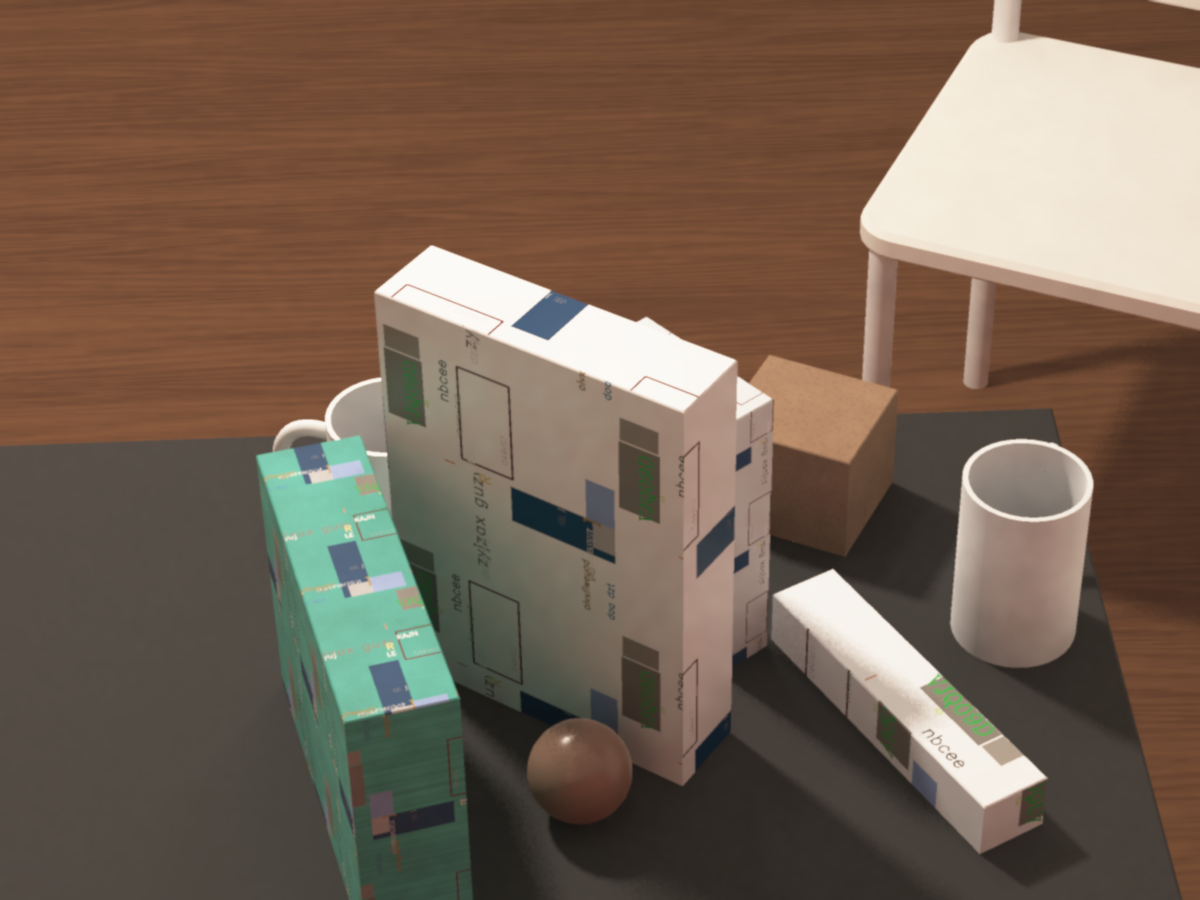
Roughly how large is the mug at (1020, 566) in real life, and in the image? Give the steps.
True size ≈ 13.0 cm
Edges: (1012, 666), (1031, 440)
Size in pixels = √((1031 − 1012)² + (666 − 440)²) = 227 px
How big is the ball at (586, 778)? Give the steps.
True size ≈ 5.6 cm
Edges: (542, 734), (616, 808)
Size in pixels = √((616 − 542)² + (808 − 734)²) = 105 px
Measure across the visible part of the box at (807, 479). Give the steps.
True size ≈ 10.6 cm
Edges: (791, 540), (837, 373)
Size in pixels = √((837 − 791)² + (540 − 373)²) = 173 px
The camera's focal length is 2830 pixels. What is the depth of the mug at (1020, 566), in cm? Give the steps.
Depth = focal length × true size / size in pixels = 2830 × 13.0 / 227 = 162.1 cm
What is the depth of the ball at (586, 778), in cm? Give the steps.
Depth = focal length × true size / size in pixels = 2830 × 5.6 / 105 = 150.9 cm
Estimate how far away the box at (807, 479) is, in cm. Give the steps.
Depth = focal length × true size / size in pixels = 2830 × 10.6 / 173 = 173.4 cm
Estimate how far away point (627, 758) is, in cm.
152.1
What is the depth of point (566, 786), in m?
1.50
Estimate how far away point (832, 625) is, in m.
1.61
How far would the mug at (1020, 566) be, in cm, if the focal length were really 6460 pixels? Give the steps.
Depth = focal length × true size / size in pixels = 6460 × 13.0 / 227 = 370.0 cm
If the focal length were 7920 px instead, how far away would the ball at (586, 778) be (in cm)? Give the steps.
Depth = focal length × true size / size in pixels = 7920 × 5.6 / 105 = 422.4 cm
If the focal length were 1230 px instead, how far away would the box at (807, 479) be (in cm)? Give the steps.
Depth = focal length × true size / size in pixels = 1230 × 10.6 / 173 = 75.4 cm
